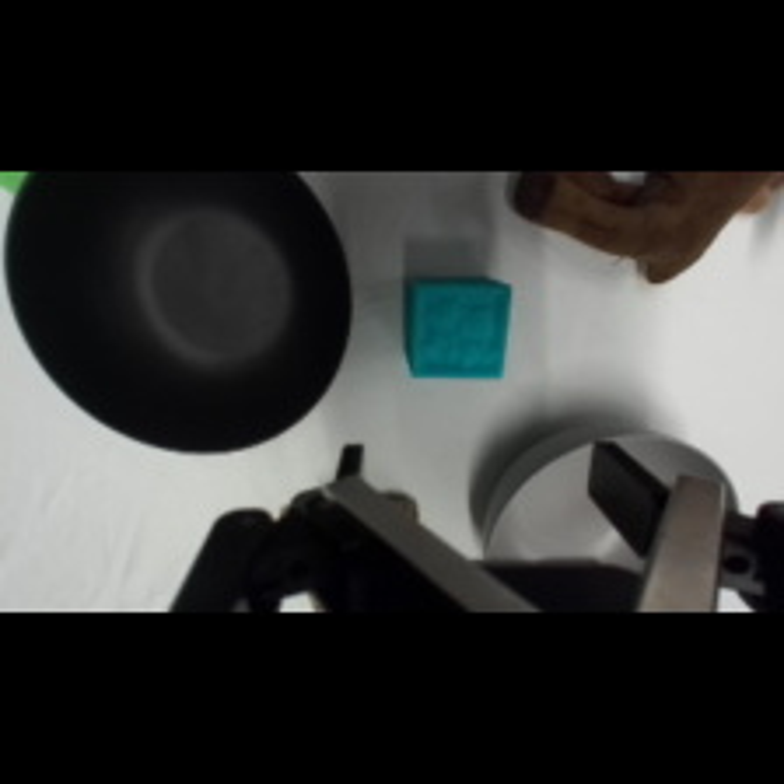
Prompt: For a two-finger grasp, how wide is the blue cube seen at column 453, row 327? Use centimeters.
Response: I'd say 6 cm.

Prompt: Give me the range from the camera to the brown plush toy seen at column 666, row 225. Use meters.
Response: 0.24 m or so.

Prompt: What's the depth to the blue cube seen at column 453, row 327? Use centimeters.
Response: It's about 25 cm away.

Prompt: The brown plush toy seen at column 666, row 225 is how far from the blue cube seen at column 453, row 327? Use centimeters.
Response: Looks like 13 cm.

